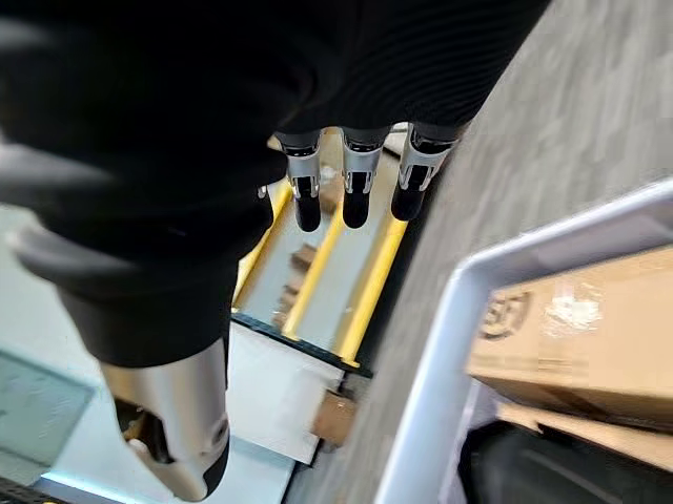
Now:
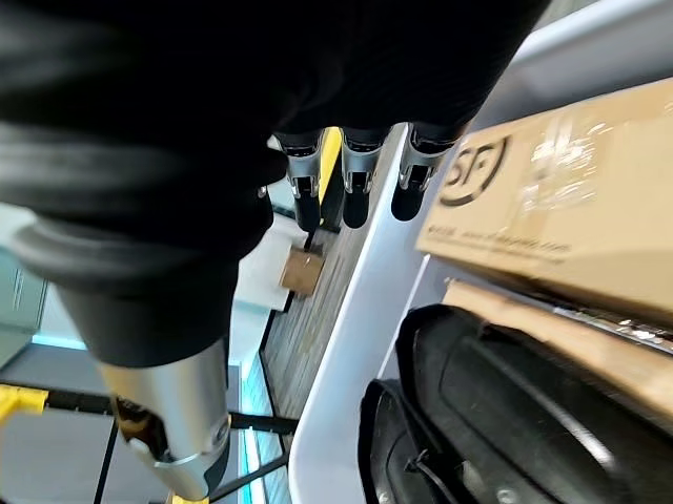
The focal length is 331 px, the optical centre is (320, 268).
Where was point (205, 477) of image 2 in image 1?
on the gripper
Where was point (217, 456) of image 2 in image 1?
on the gripper
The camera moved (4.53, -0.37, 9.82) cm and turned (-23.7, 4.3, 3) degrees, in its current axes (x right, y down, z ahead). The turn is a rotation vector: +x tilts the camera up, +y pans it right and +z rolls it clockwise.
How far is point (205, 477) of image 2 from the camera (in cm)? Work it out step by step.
Match in image 1: it moves with the camera, so can't triangulate
Depth by eye ≈ 9.0 cm
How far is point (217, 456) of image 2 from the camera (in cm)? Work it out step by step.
Match in image 1: it moves with the camera, so can't triangulate
Depth by eye ≈ 9.2 cm
